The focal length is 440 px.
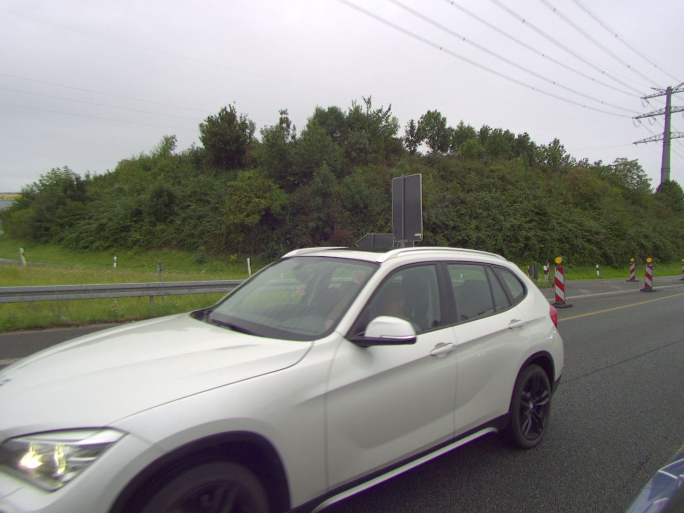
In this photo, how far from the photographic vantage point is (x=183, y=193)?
3850 cm

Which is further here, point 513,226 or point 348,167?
point 348,167

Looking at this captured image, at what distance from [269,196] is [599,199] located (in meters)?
41.2

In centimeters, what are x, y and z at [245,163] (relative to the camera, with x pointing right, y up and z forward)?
(-1001, 924, 4471)

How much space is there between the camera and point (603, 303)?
46.8 feet

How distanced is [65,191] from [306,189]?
80.2 ft

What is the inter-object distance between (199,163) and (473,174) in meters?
28.6

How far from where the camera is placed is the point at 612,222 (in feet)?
155

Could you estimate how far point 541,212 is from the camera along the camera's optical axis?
41.6 m

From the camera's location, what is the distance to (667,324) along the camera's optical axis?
9899 mm

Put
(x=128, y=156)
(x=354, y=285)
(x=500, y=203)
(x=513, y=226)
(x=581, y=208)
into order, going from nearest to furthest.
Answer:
(x=354, y=285) → (x=513, y=226) → (x=500, y=203) → (x=581, y=208) → (x=128, y=156)

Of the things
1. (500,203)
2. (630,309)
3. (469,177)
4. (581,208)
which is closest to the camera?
(630,309)

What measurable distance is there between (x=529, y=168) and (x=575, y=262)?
16.9 meters

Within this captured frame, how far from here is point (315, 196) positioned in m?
34.8

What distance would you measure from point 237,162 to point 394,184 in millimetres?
33506

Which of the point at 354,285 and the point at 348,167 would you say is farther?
the point at 348,167

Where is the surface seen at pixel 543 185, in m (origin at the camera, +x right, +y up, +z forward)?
(22.37, 7.59, 50.13)

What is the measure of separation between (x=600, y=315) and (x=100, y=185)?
46.8 metres

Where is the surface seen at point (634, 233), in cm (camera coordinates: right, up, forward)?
(3195, 242, 4980)

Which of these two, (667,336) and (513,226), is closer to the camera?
(667,336)

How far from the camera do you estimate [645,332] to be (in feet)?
29.1

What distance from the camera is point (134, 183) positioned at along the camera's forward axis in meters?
41.8

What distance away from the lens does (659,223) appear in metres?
60.3
